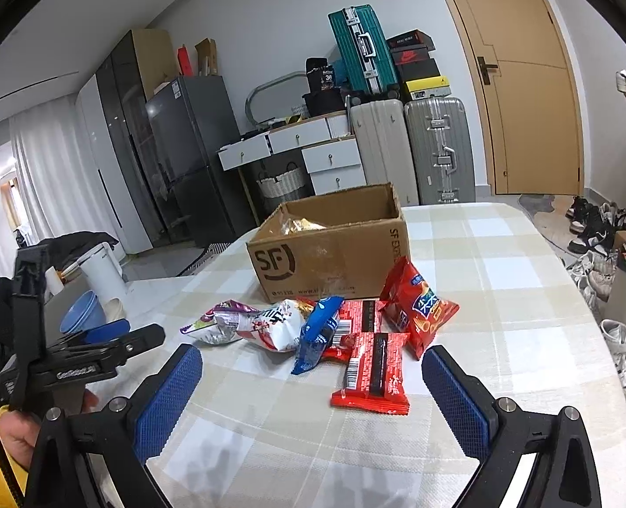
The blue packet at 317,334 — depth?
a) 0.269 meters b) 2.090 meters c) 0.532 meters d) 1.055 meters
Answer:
a
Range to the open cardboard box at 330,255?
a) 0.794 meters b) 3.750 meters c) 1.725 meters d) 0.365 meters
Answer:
d
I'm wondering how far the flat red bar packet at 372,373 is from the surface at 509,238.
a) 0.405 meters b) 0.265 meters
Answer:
a
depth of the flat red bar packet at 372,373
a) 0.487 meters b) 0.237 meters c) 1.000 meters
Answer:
b
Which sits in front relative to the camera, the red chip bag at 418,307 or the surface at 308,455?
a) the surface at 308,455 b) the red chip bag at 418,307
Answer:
a
